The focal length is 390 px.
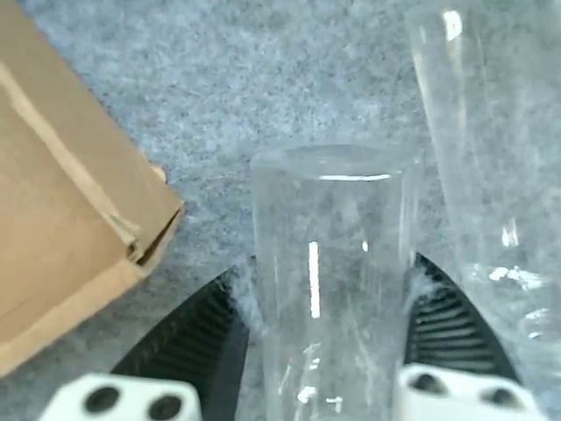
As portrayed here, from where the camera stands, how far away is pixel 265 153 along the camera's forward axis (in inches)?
4.55

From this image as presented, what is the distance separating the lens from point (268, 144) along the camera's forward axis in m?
0.11

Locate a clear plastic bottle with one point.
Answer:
(328,219)

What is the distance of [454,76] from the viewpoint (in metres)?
0.11

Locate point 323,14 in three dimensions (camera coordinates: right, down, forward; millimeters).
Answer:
(11, -51, 105)

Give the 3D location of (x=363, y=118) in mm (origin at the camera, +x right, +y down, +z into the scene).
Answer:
(24, -26, 113)

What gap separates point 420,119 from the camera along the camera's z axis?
11.4 cm

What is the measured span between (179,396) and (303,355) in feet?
0.22

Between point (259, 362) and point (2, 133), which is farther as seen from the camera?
point (259, 362)

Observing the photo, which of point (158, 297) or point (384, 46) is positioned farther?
point (158, 297)

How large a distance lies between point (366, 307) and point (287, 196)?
45 millimetres

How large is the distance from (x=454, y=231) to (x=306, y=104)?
6.2cm

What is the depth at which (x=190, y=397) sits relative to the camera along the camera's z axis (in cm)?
7.6

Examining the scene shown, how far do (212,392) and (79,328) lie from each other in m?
0.07

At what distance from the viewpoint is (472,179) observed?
0.12 metres

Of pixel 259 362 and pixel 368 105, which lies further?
pixel 259 362

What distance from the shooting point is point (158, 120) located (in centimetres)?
11.1

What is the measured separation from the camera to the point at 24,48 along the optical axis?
0.08 m
